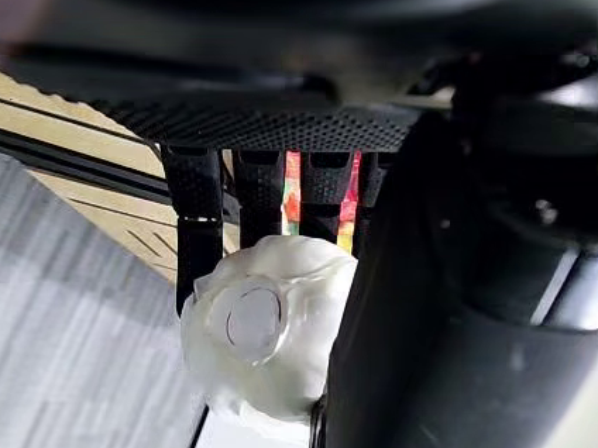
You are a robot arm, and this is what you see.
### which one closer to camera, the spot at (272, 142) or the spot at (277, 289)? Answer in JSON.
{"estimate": "spot at (272, 142)"}

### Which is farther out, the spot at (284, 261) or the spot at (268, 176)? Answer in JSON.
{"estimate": "spot at (268, 176)"}

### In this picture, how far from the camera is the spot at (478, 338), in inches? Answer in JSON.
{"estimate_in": 1.7}

